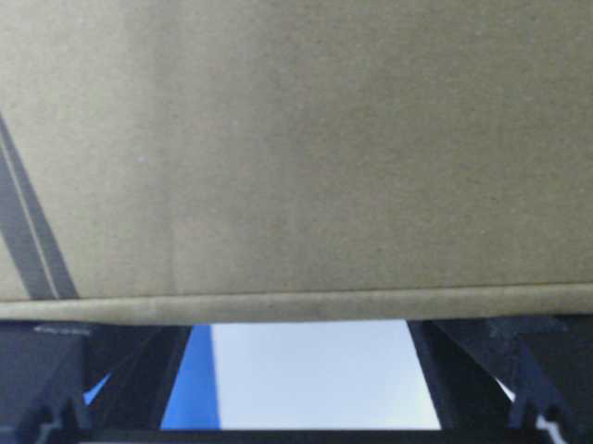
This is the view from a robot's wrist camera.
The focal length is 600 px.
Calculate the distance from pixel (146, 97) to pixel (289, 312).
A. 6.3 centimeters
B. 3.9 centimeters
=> B
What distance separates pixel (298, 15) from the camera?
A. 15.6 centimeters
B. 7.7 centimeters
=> B
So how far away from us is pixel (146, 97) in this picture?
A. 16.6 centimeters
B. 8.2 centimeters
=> B
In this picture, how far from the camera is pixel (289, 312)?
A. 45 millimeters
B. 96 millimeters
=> B
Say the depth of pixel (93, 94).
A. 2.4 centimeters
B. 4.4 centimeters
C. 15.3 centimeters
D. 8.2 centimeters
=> D
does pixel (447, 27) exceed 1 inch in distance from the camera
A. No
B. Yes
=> B
